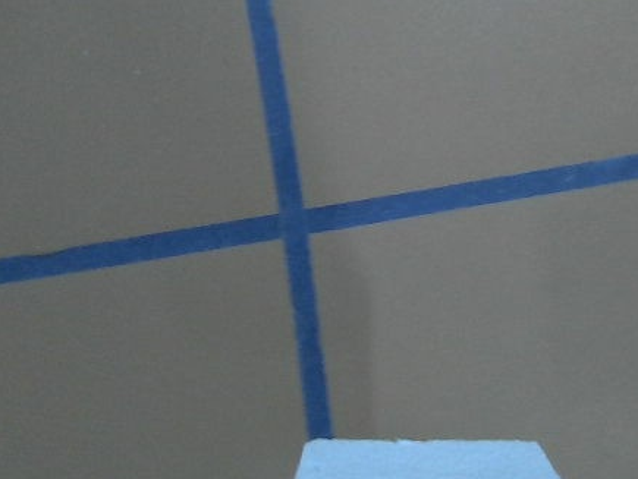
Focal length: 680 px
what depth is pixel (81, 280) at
Maybe 10.5 inches.

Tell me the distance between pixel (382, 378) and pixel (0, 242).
6.1 inches

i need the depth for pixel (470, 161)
It's about 10.2 inches away.

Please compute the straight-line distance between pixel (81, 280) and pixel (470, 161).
Approximately 6.2 inches.

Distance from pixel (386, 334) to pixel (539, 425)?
Just about 2.7 inches.

